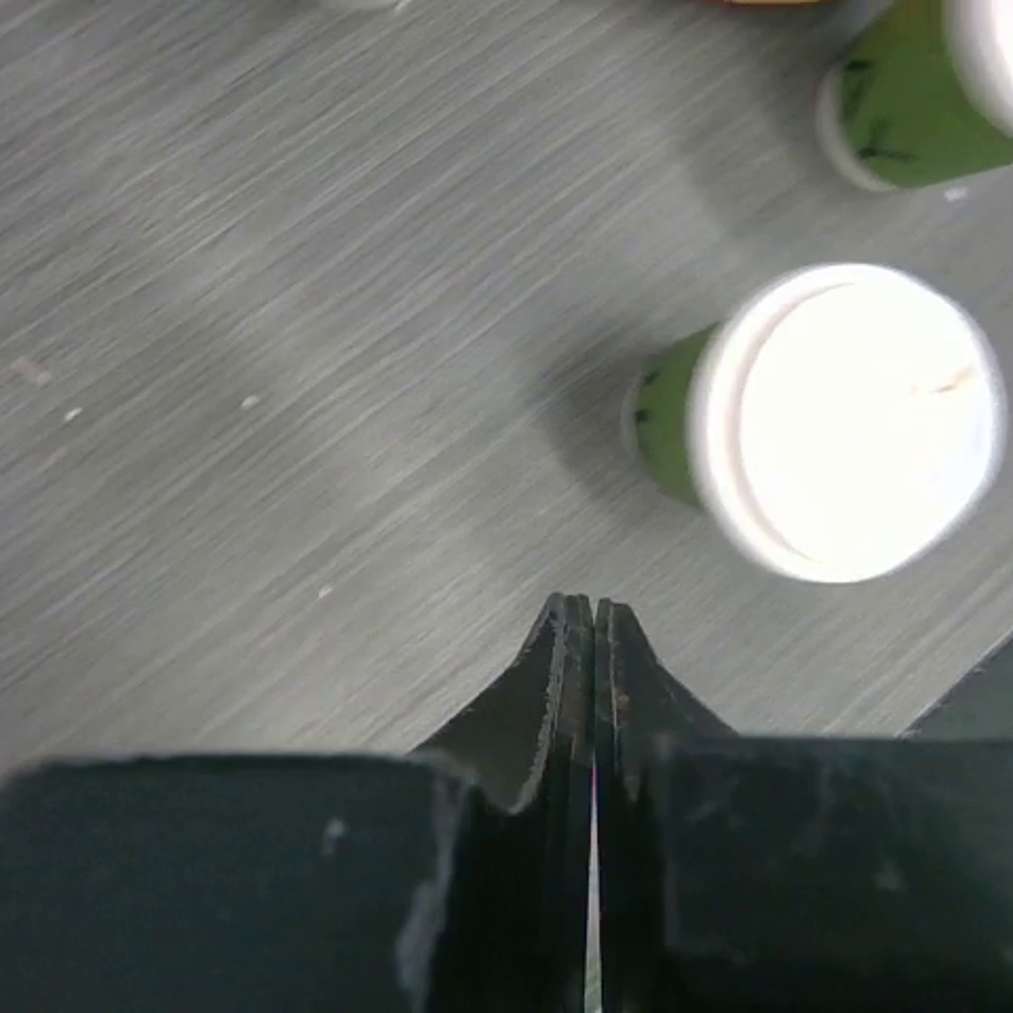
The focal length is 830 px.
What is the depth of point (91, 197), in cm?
27.0
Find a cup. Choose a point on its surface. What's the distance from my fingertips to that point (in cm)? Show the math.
Where the fingertips would meet: at (588, 612), depth: about 14.9 cm
Cup: at (828, 421), depth: about 22.1 cm
Ahead = object depth - fingertip depth = 22.1 - 14.9 = 7.2 cm
Right of the fingertips: about 6.2 cm
Down from the fingertips: about -4.2 cm
Total distance = sqrt(ahead^2 + right^2 + down^2) = sqrt(7.2^2 + 6.2^2 + (-4.2)^2) = 10.4 cm
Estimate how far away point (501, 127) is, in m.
0.305
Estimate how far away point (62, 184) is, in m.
0.267
